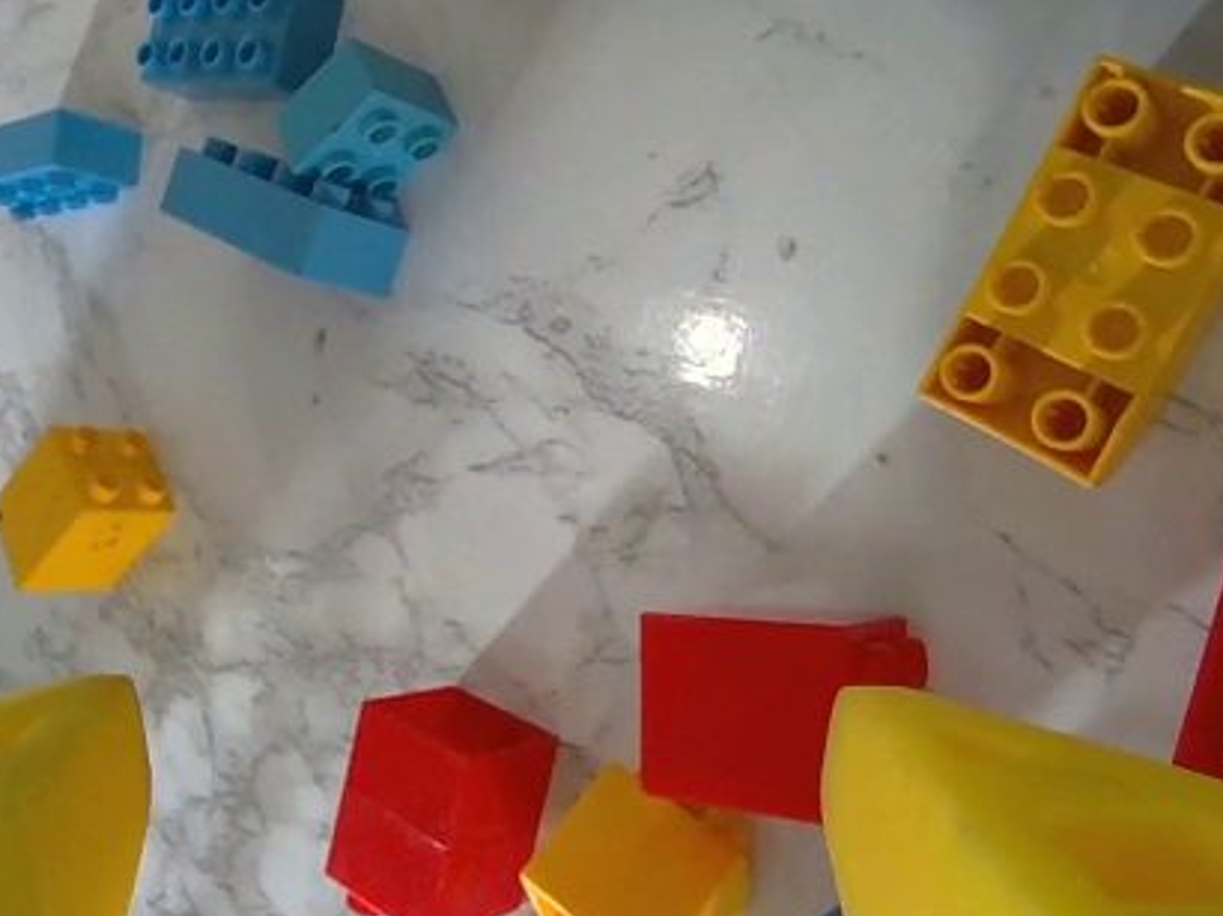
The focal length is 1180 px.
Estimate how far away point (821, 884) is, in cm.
21.6
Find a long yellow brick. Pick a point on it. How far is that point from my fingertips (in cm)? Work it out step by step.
Where the fingertips would meet: at (487, 743), depth ~ 9.3 cm
Long yellow brick: at (1108, 270), depth ~ 18.6 cm
Ahead = object depth - fingertip depth = 18.6 - 9.3 = 9.3 cm
Right of the fingertips ~ 9.9 cm
Down from the fingertips ~ -3.9 cm
Total distance = sqrt(ahead**2 + right**2 + down**2) = sqrt(9.3**2 + 9.9**2 + (-3.9)**2) = 14.1 cm
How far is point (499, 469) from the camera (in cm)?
27.7
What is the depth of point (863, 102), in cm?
23.6
